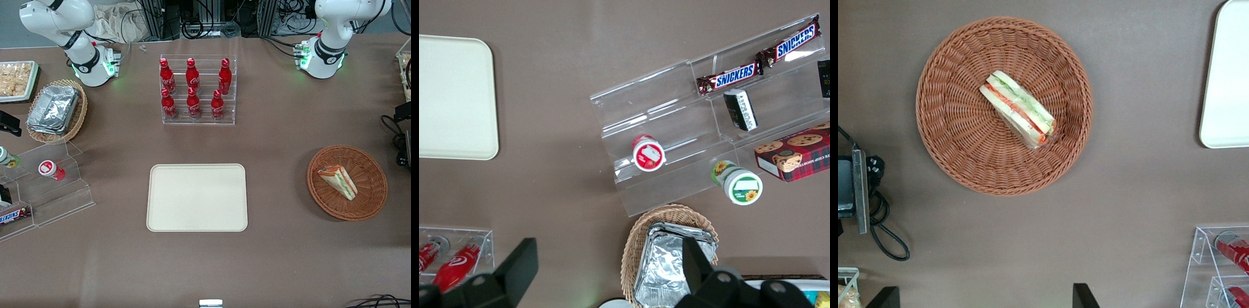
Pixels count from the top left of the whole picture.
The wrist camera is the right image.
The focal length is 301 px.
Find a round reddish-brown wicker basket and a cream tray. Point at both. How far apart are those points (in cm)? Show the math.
Round reddish-brown wicker basket: at (1003, 181), depth ≈ 55.5 cm
Cream tray: at (1243, 76), depth ≈ 55.5 cm
Gap across the image ≈ 48.6 cm
Depth gap = 55.5 − 55.5 = 0.0 cm
Straight-line distance = √(gap across the image² + depth gap²) = √(48.6² + 0.0²) = 48.6 cm
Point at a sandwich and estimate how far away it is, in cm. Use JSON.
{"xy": [1019, 109], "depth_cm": 45.8}
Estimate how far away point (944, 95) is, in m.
0.524
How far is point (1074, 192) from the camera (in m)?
0.609
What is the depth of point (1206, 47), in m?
0.537
